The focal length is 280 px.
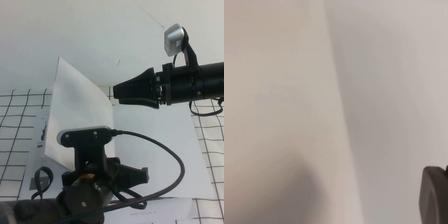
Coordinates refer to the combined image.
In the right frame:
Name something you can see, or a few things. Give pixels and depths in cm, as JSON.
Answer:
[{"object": "white paper", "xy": [280, 93], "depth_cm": 27.4}]

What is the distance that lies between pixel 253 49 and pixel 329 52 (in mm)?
83

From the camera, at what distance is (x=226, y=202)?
0.706ft

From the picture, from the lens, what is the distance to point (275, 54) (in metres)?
0.296

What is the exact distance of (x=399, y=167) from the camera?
0.256 m

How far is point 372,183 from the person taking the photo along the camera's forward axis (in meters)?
0.248

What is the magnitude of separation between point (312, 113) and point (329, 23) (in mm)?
132

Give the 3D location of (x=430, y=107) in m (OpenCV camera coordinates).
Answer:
(0.102, -0.005, 0.307)

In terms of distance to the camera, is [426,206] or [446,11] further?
[446,11]

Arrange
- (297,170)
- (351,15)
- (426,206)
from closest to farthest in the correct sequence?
(426,206) < (297,170) < (351,15)

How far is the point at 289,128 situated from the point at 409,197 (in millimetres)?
122

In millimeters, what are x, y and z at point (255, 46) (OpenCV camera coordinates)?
(-84, -69, 295)

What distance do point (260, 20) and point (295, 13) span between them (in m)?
0.044

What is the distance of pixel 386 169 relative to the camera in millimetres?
254

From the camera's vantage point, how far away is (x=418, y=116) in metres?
0.294

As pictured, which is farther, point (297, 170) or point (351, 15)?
point (351, 15)

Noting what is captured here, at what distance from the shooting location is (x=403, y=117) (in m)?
0.288

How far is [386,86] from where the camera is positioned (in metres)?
0.311
